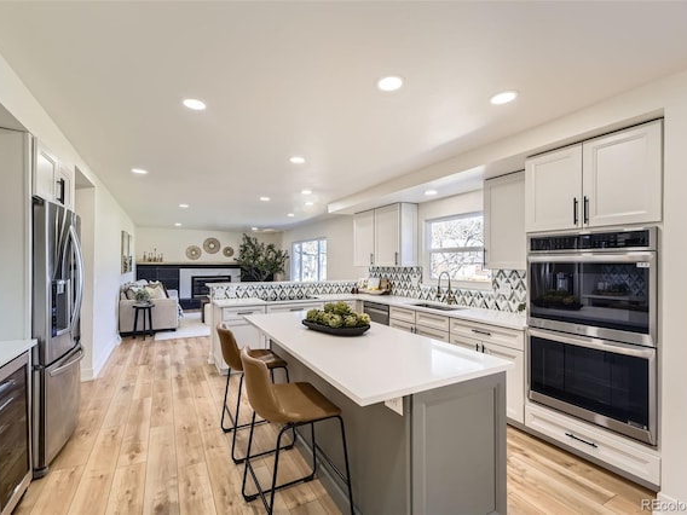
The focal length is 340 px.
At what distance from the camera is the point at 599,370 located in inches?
89.5

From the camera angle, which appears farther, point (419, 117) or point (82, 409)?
point (82, 409)

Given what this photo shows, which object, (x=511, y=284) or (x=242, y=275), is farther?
(x=242, y=275)

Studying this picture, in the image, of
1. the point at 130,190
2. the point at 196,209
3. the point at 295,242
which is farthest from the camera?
the point at 295,242

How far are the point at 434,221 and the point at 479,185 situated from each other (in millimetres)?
1010

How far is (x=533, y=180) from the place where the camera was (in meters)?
2.68

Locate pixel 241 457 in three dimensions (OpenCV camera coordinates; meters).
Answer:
(-0.73, 1.42, 2.38)

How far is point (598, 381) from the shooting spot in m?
2.28

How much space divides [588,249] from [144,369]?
4909 millimetres

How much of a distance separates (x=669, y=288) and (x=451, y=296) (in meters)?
2.29

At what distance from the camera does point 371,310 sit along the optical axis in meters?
4.80

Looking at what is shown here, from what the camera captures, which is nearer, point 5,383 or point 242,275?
point 5,383

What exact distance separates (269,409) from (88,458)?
67.0 inches

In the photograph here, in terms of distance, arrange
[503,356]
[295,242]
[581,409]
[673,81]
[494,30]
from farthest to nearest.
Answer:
[295,242] → [503,356] → [581,409] → [673,81] → [494,30]

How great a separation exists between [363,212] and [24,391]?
14.4ft

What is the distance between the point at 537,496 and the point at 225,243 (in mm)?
10205

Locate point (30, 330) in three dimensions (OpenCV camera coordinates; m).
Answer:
(-1.90, 0.45, 2.00)

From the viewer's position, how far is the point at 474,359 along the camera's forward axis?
5.71ft

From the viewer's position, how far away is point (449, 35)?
155 cm

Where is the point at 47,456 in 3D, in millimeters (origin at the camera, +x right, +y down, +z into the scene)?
(-1901, 1278, 2111)

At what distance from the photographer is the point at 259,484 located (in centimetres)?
208

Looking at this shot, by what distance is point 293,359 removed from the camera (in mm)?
2646

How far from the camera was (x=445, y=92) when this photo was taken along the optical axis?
2.06 meters
